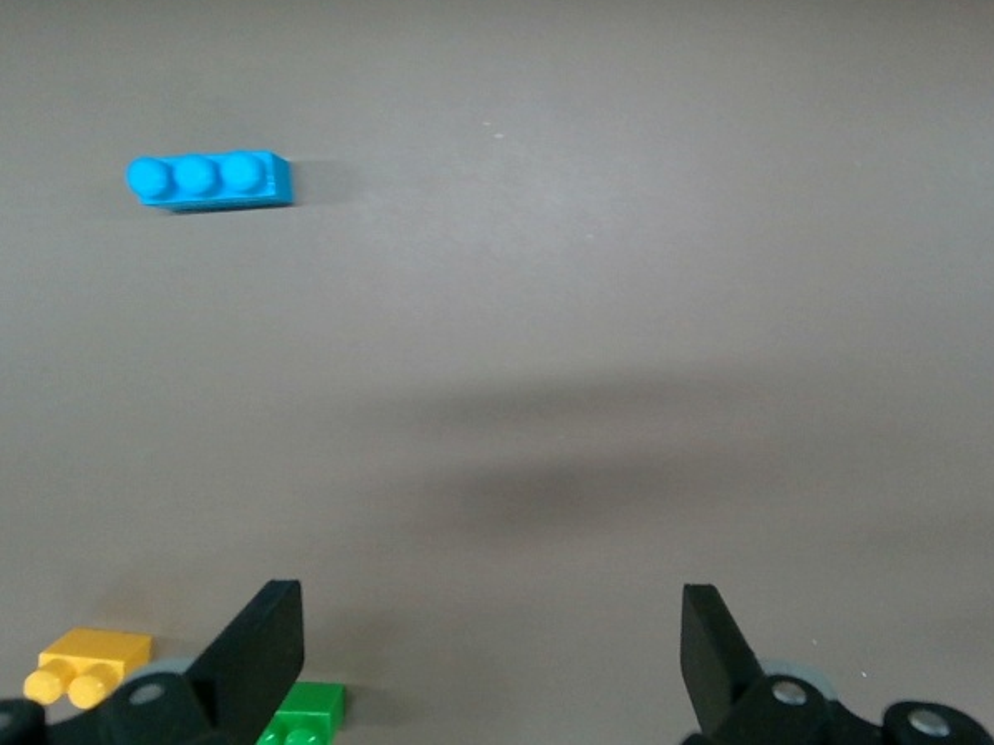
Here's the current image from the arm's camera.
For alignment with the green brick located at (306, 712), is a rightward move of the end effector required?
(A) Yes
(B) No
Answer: B
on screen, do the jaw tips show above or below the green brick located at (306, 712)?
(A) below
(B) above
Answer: B
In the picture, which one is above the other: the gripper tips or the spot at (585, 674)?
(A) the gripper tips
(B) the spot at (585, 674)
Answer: A
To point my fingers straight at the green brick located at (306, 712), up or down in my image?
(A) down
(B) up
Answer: A
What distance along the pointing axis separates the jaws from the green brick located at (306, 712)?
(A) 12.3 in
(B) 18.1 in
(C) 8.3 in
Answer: A
